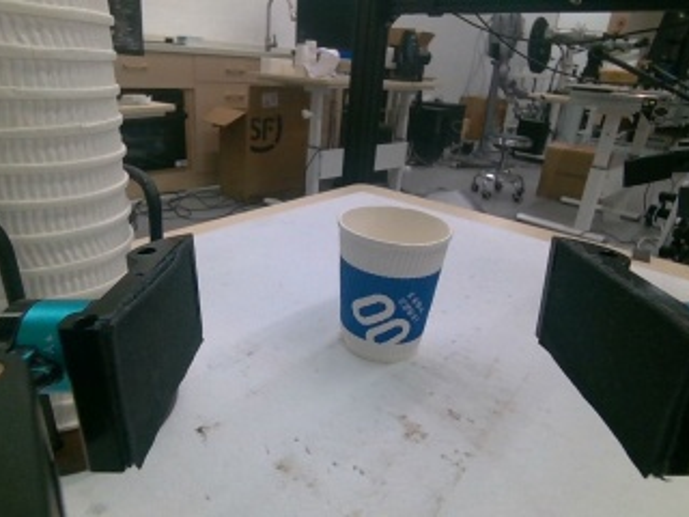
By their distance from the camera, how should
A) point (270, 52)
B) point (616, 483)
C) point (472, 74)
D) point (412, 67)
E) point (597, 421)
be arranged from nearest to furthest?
point (616, 483) < point (597, 421) < point (270, 52) < point (412, 67) < point (472, 74)

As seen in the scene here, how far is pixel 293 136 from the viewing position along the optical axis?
108.87 inches

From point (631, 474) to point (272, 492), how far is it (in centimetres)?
18.9

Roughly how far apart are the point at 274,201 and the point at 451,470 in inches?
100.52

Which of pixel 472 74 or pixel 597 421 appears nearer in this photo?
pixel 597 421

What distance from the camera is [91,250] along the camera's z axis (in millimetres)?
205

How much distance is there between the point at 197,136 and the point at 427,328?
2.76 m

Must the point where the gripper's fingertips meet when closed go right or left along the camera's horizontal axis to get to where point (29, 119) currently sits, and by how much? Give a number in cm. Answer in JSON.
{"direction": "left", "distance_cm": 12.5}

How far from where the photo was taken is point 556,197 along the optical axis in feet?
11.26

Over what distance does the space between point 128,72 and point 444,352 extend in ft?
8.67

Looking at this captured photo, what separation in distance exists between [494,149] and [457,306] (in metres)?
4.86

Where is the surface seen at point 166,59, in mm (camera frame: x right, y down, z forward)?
(-991, -1111, 2560)

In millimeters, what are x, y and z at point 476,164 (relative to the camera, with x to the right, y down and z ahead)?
(1221, -865, 4363)

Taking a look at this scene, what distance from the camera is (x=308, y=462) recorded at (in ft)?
0.78

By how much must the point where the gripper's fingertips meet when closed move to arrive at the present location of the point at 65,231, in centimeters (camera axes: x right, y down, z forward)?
(-12.3, -1.9, 7.8)

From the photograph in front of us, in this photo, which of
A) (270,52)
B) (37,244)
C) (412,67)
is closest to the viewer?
(37,244)

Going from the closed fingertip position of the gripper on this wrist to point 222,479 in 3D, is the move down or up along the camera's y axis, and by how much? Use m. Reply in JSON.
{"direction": "down", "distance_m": 0.100}

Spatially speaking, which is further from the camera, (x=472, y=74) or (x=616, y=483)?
(x=472, y=74)

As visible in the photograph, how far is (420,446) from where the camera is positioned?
255 millimetres

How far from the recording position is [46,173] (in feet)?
0.59

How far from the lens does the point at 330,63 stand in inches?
91.94

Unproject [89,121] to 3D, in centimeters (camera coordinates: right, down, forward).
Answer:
(-10.5, -5.7, 18.8)

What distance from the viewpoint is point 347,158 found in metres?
1.54

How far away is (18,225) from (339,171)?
7.780 ft

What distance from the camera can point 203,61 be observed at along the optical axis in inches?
107.02

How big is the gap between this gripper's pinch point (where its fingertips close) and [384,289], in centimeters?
18.0

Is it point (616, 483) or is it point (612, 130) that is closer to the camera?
point (616, 483)
